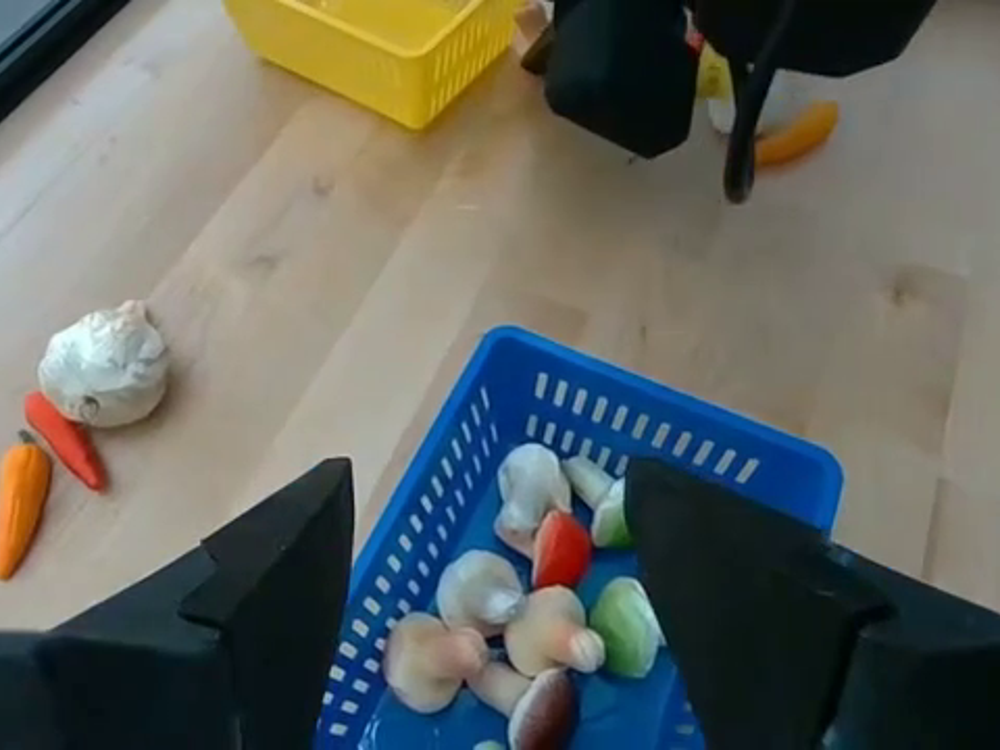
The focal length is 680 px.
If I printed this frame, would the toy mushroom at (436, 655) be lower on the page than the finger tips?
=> yes
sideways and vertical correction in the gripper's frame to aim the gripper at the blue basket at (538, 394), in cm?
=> right: 2.8, down: 2.9
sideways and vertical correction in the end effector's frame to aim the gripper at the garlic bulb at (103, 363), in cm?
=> left: 13.2, down: 2.4
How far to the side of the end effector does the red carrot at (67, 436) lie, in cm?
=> left: 15.3
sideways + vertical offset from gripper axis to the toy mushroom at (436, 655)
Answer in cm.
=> left: 0.7, down: 9.4
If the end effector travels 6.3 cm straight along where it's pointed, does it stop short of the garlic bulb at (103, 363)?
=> yes
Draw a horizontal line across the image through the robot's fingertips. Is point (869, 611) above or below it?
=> below
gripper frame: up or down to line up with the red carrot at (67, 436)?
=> down
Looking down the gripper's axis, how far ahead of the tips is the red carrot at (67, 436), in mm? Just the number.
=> 147
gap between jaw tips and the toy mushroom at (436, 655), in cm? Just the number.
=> 11.7
